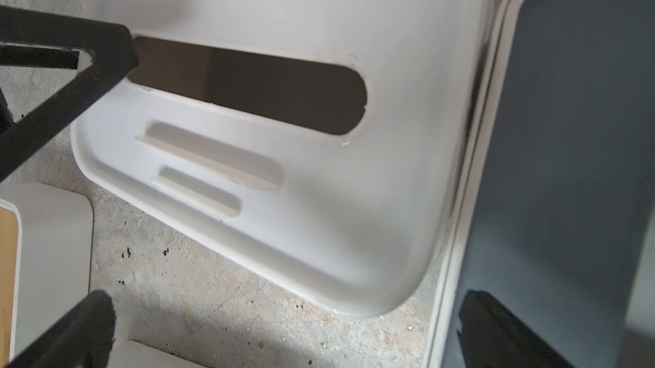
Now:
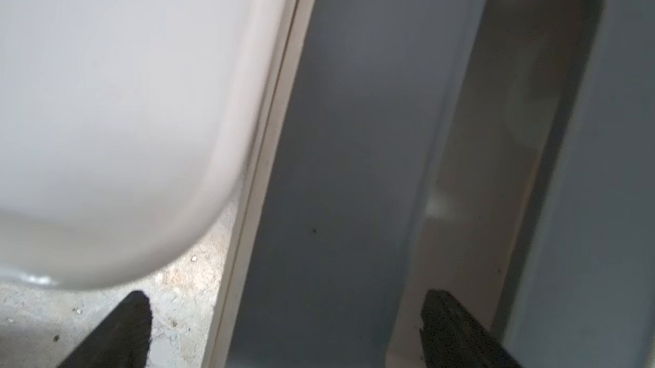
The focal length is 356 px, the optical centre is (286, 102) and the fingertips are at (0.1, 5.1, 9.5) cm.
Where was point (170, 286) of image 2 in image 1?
[391, 346]
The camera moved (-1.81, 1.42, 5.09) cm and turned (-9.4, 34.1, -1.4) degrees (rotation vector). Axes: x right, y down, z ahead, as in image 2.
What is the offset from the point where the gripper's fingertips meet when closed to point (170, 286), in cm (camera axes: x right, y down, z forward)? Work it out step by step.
Same point in image 1: (391, 346)
Lens distortion: small, but non-square pixels can throw off triangulation
Estimated depth ≈ 15.2 cm
Right of the camera ≈ -4.9 cm
Down from the camera ≈ 7.3 cm
Offset = (right, down, depth) − fingertips = (-4.9, 7.3, 15.2) − (0.1, 5.1, 9.5) = (-5.0, 2.2, 5.7) cm
Between the fingers? no
